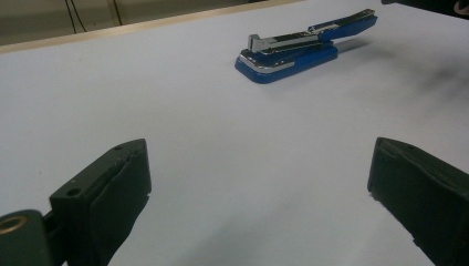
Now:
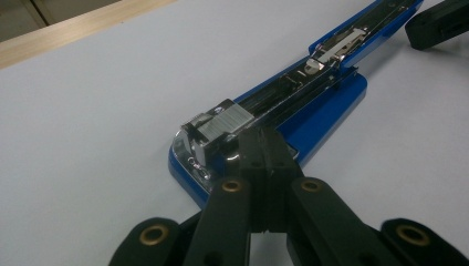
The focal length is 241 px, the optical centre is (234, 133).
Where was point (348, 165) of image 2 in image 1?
[318, 76]
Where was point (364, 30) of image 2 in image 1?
[338, 24]
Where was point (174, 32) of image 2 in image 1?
[238, 24]
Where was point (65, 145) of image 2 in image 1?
[186, 54]
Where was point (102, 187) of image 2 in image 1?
[204, 68]
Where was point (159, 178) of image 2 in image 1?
[230, 68]
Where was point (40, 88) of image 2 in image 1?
[170, 35]
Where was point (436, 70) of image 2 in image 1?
[381, 55]
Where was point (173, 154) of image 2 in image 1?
[238, 57]
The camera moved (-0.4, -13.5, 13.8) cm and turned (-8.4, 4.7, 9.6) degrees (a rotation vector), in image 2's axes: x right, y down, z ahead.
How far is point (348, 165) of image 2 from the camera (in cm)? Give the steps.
Same point in image 1: (318, 76)
Lens distortion: small
With the camera's turn undone = (318, 76) rotated by (8.4, -4.7, -9.6) degrees = (286, 27)
Shift in y = 27 − 165 = -138 px
Pixels from centre = 27 − 133 = -106 px
Depth = (focal length × move down − pixels from centre × move ahead) ÷ shift = (241 × (-13.5) − (-106) × 13.8) ÷ (-138) = (-3253.5 − (-1462.8)) ÷ (-138) = -1790.7 ÷ (-138) = 13.0 cm
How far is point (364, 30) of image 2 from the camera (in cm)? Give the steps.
Same point in image 1: (338, 24)
Lens distortion: small
With the camera's turn undone = (338, 24) rotated by (8.4, -4.7, -9.6) degrees = (300, -33)
Shift in x = 300 − 364 = -64 px
Pixels from centre = 300 − 234 = 66 px
Depth = (focal length × move right − pixels from centre × move ahead) ÷ shift = (241 × (-0.4) − 66 × 13.8) ÷ (-64) = (-96.4 − 910.8) ÷ (-64) = -1007.2 ÷ (-64) = 15.7 cm
